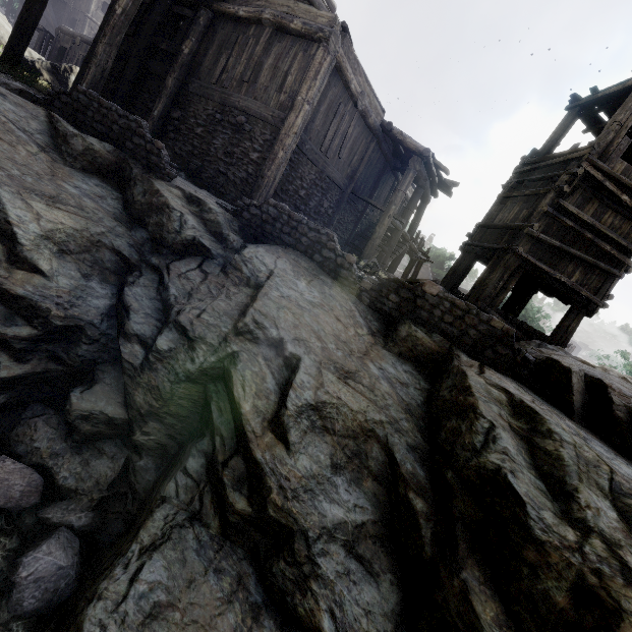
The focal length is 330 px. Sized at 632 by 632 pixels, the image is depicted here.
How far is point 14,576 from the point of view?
3.78 m

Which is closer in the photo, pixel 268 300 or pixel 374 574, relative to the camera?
pixel 374 574

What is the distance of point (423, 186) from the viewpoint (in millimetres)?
14539

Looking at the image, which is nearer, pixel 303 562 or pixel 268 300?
pixel 303 562

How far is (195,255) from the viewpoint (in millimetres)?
6531

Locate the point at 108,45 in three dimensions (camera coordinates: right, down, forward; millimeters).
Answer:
(-5640, -7358, 8787)

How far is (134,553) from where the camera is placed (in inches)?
145

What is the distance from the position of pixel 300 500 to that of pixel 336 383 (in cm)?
159

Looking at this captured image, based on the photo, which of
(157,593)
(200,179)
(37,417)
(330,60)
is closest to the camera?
(157,593)

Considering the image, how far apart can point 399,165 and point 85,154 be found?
14609 millimetres

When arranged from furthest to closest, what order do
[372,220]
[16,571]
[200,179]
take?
[372,220] > [200,179] > [16,571]

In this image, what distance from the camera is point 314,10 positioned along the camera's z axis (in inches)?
353

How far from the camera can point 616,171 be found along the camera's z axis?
1006cm

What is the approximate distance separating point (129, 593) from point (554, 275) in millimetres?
12195

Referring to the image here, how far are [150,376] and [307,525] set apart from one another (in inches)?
125

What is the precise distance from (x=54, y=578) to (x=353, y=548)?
3575 millimetres

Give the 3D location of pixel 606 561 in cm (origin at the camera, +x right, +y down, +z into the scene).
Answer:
(263, 223, 298)

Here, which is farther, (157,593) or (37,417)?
(37,417)

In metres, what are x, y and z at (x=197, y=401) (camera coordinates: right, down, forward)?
(-1.87, 1.36, 5.18)

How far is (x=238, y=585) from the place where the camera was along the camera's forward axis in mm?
3767

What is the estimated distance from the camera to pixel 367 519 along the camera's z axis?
4209mm

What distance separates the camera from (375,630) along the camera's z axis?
142 inches

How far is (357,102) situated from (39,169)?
9477 millimetres
